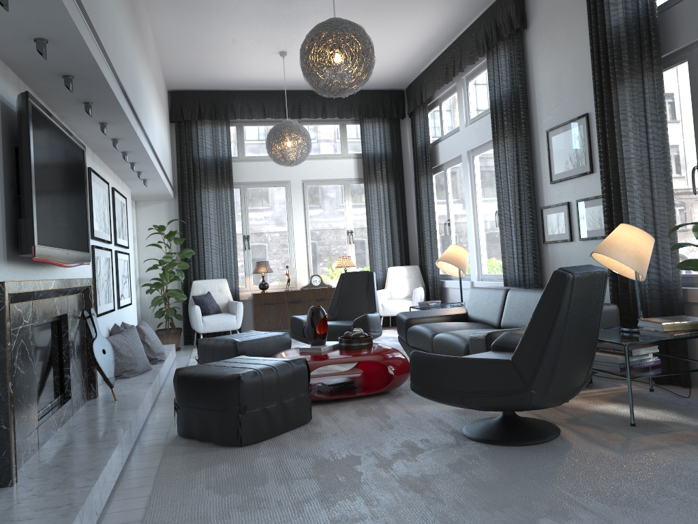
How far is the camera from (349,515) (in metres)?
2.15

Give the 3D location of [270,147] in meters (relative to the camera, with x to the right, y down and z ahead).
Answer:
(-0.86, -0.98, 6.57)

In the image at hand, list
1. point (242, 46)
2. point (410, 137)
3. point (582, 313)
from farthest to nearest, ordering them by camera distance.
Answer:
1. point (410, 137)
2. point (242, 46)
3. point (582, 313)

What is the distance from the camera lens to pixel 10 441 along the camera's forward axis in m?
2.26

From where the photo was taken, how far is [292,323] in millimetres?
5627

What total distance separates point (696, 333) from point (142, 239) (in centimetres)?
645

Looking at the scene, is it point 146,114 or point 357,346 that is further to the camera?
point 146,114

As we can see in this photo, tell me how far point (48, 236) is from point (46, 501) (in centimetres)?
121

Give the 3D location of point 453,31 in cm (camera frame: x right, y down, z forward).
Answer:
(112, -221, 646)

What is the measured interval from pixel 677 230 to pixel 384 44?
392cm

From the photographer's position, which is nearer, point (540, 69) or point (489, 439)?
point (489, 439)

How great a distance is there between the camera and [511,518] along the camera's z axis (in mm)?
2037

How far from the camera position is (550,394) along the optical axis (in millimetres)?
2690

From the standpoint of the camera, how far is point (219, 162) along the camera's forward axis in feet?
25.9

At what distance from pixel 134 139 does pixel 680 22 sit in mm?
3672

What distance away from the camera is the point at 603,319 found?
377cm

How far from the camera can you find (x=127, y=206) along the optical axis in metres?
6.37

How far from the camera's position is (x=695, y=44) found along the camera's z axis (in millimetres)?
3654

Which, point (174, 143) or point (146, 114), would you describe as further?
point (174, 143)

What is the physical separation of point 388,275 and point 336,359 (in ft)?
14.2

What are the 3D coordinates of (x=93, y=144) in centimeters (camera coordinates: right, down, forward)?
(-187, -68, 441)

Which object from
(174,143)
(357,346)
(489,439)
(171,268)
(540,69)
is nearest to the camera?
(489,439)

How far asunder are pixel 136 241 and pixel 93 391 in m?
4.14
